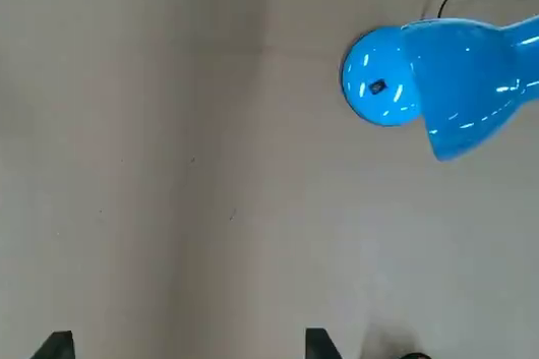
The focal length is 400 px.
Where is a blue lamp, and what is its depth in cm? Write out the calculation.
Location: (463, 74)
Edge pixels: (439, 19), (442, 160)
Span in the image = √((442 − 439)² + (160 − 19)²) = 141 px
Physical span ≈ 9.7 cm
Depth = focal length × physical span ÷ span in the image = 400 × 9.7 ÷ 141 = 27.5 cm
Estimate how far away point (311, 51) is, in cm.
56.4
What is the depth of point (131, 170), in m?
0.572
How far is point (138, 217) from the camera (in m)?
0.578
